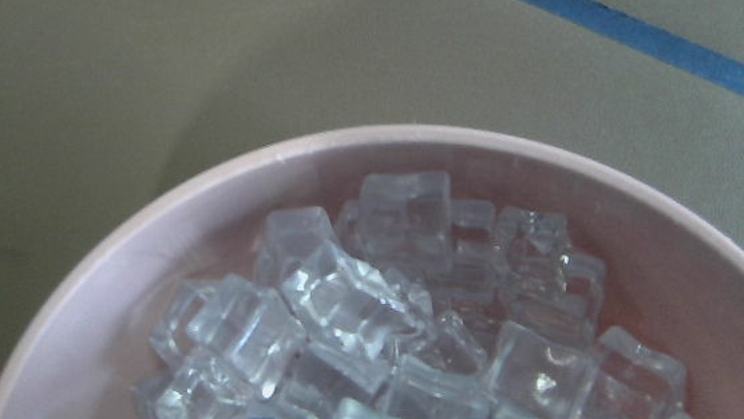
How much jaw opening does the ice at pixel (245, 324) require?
2.7 cm
